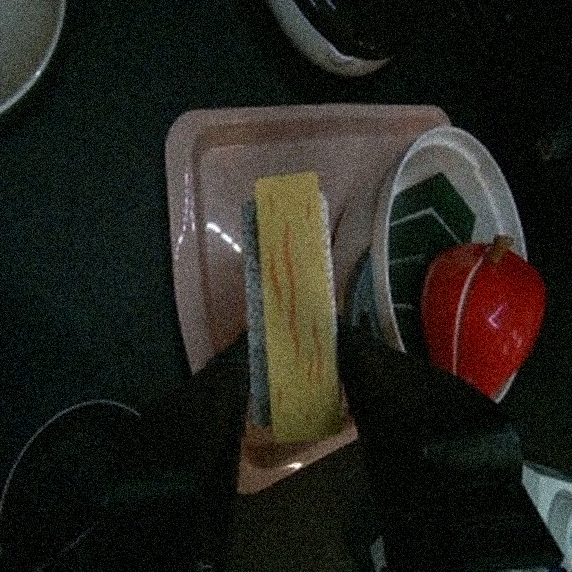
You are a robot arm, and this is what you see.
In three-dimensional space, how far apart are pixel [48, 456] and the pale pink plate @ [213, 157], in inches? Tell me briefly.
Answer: Pixel [48, 456] and the pale pink plate @ [213, 157] are 5.5 in apart.
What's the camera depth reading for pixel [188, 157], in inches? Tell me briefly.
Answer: Looking through the camera, pixel [188, 157] is about 7.3 in away.
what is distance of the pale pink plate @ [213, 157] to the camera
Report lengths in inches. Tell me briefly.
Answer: The camera is separated from the pale pink plate @ [213, 157] by 8.0 in.
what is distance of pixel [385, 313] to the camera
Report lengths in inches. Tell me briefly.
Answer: Looking through the camera, pixel [385, 313] is about 6.6 in away.
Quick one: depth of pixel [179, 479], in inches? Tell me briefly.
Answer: Pixel [179, 479] appears at a camera distance of 2.7 in.
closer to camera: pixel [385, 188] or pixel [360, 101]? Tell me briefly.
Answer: Depth-wise, of pixel [385, 188] and pixel [360, 101], the nearer is pixel [385, 188].
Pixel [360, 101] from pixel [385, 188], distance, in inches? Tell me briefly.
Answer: The Euclidean distance from pixel [360, 101] to pixel [385, 188] measures 4.0 in.
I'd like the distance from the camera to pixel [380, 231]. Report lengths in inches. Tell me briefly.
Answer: Pixel [380, 231] has a depth from the camera of 7.0 in.
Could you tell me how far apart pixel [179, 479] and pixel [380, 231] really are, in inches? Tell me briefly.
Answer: distance from pixel [179, 479] to pixel [380, 231] is roughly 5.5 in
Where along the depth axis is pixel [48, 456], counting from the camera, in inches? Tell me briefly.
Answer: Pixel [48, 456] lies at roughly 6.0 in from the camera.
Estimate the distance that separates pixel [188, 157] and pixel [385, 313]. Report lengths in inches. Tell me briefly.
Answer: Pixel [188, 157] and pixel [385, 313] are 4.7 in apart.
